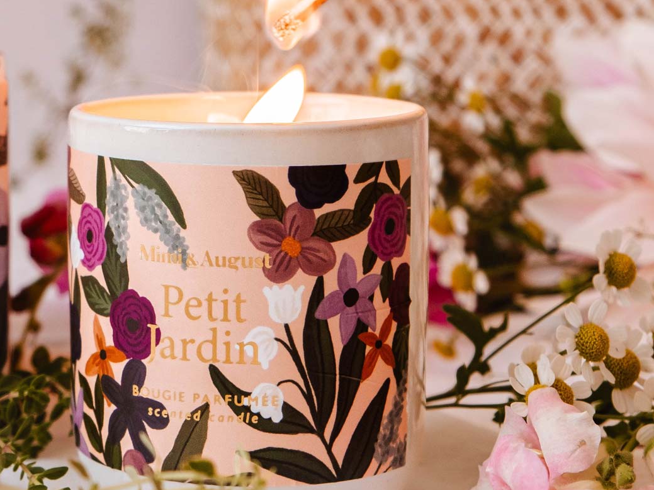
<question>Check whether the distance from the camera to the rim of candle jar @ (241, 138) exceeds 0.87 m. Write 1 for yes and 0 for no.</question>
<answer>0</answer>
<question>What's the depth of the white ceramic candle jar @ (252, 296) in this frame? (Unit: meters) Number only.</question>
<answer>0.43</answer>
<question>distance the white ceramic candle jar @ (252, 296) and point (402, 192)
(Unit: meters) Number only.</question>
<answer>0.04</answer>
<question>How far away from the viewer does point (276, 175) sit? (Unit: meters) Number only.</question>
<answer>0.43</answer>
